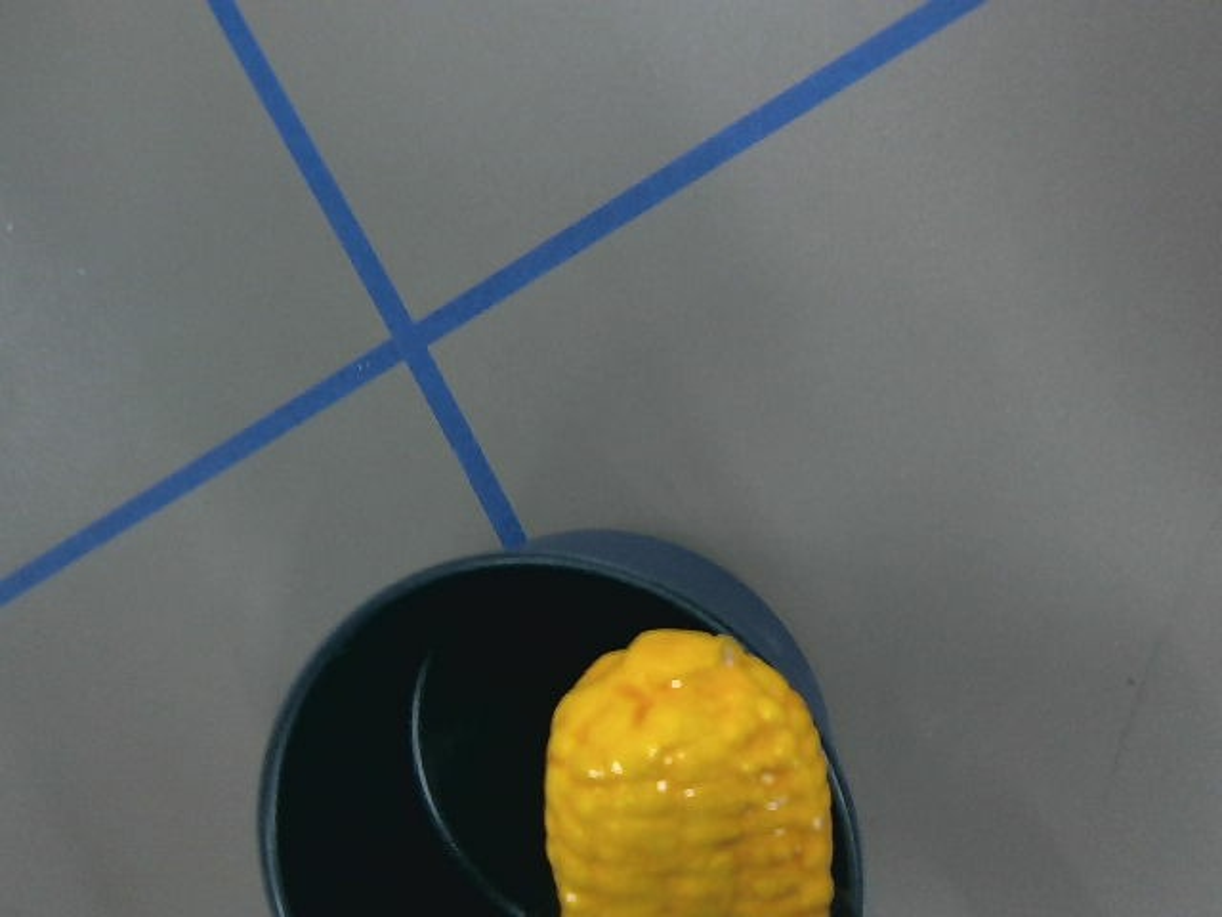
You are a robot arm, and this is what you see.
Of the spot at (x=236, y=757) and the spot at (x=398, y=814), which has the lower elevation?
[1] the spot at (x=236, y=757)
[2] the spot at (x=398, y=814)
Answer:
[1]
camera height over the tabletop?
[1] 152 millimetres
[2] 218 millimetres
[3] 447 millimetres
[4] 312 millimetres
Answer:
[4]
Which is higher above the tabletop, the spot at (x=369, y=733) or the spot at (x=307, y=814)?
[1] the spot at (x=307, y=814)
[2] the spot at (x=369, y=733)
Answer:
[1]
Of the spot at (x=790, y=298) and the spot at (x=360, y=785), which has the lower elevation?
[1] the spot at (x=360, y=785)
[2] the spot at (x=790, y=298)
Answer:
[2]
